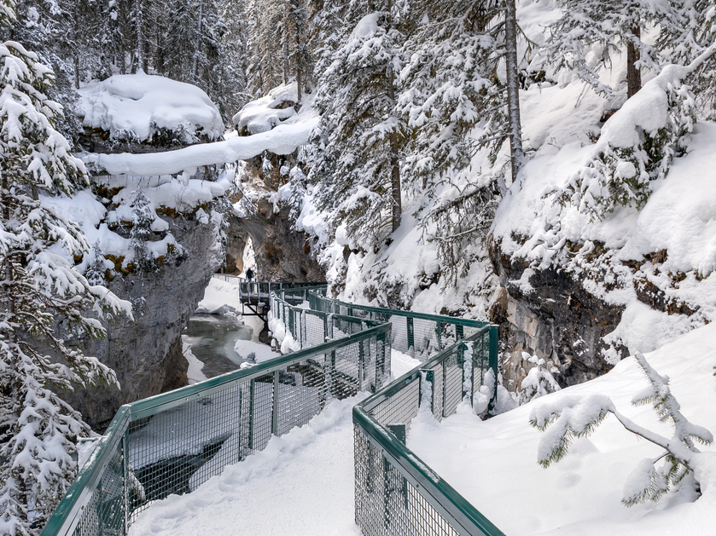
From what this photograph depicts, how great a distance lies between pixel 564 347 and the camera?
37.0ft

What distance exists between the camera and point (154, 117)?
22.7 meters

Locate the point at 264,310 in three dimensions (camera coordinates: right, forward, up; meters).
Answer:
(-6.84, 36.53, -3.09)

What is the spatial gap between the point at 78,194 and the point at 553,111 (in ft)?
61.6

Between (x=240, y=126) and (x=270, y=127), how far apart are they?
10.4ft

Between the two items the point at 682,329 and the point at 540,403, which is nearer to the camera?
the point at 540,403

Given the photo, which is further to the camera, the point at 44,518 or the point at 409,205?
the point at 409,205

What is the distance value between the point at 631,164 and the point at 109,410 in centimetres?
2165

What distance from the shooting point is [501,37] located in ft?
67.2

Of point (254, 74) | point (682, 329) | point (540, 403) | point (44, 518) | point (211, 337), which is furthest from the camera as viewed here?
point (254, 74)

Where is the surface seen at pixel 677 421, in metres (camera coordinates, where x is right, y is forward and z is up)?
(2.23, 3.74, -1.08)

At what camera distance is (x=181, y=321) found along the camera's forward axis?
25.3 m

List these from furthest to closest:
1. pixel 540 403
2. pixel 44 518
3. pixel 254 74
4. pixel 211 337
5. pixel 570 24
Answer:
pixel 254 74 → pixel 211 337 → pixel 570 24 → pixel 44 518 → pixel 540 403

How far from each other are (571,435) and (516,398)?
8.21 meters

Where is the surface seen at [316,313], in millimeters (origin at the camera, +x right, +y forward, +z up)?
(-1252, 14870, -1325)

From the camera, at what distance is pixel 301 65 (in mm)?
39034

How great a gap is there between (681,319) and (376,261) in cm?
1340

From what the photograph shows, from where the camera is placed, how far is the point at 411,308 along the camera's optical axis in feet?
58.3

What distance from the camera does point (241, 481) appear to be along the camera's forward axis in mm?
5712

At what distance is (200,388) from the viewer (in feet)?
17.6

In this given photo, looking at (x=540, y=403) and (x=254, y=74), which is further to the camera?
(x=254, y=74)

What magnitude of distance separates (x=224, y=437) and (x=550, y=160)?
11044 millimetres

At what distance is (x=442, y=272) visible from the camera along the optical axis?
16079mm
